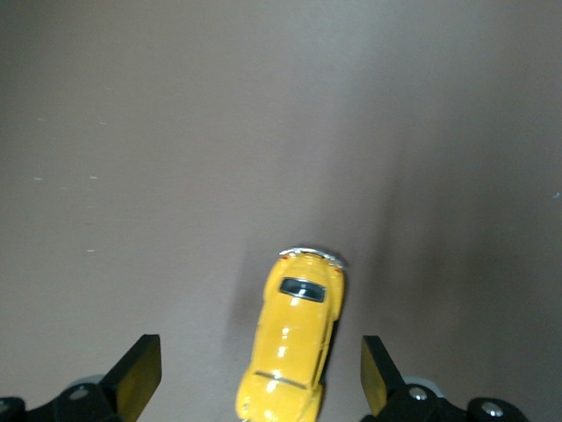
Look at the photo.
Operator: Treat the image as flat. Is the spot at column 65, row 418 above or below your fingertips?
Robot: Below.
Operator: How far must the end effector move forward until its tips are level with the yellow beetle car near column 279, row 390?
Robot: 1.7 centimeters.
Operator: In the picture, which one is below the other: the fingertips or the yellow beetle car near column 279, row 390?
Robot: The yellow beetle car near column 279, row 390.
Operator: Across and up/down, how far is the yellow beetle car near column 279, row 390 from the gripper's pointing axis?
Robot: 0.8 centimeters to the right, 3.5 centimeters down.
